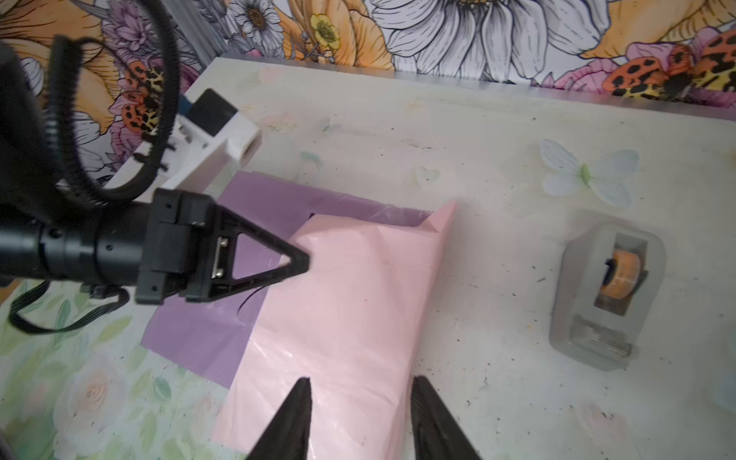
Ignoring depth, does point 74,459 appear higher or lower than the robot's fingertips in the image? In the image, point 74,459 appears lower than the robot's fingertips.
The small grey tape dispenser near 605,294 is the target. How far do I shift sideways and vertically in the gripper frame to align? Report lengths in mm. Shift 217 mm to the right and 52 mm down.
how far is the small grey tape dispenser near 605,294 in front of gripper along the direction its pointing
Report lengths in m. Looks like 0.120 m.
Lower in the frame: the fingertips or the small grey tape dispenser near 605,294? In the frame, the fingertips appear lower than the small grey tape dispenser near 605,294.
